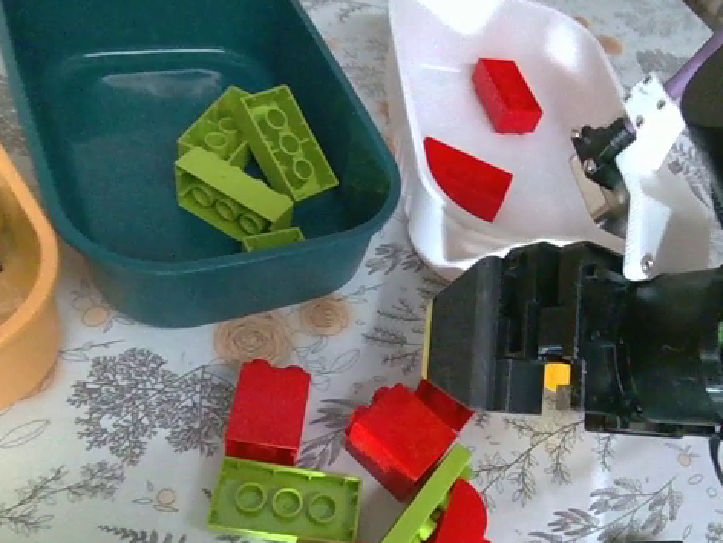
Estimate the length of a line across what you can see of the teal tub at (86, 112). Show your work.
Real size ≈ 16.5 cm
Edge pixels: (35, 172), (355, 96)
Size in the image = √((355 - 35)² + (172 - 96)²) = 329 px
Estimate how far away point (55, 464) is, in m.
0.26
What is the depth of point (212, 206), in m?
0.34
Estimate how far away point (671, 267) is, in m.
0.23
